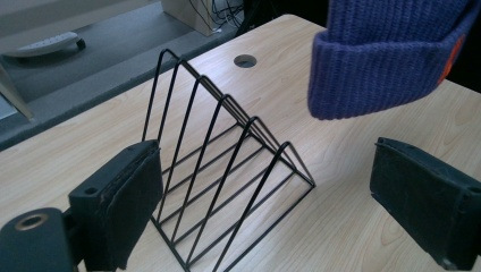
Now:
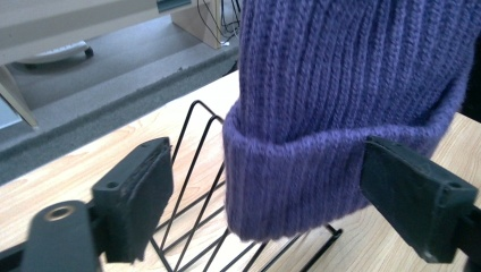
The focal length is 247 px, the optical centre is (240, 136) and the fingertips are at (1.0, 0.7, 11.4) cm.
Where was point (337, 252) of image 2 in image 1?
[313, 201]
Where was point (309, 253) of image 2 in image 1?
[287, 201]
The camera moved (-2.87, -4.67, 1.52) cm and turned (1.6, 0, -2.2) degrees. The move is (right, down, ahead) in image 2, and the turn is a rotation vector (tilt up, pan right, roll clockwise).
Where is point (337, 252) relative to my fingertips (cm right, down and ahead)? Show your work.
Match in image 1: (313, 201)
Lens distortion: small
Corrected for the turn = (313, 201) rotated by (-1.6, 0, 2.2) degrees = (311, 211)
Disparity in y = 211 - 252 = -41 px
Pixels from centre = 211 - 136 = 75 px
Depth = (focal length × move down - pixels from centre × move ahead) / disparity = (247 × (-4.67) - 75 × 1.52) / (-41) = (-1153.49 - 114) / (-41) = -1267.49 / (-41) = 30.9 cm
Right of the camera ≈ 12.2 cm
Down from the camera ≈ 14.7 cm
From the fingertips = (right, down, depth) - fingertips = (12.2, 14.7, 30.9) - (1.0, 0.7, 11.4) = (11.2, 14.0, 19.5) cm
Would the fingertips close on that exact spot? no
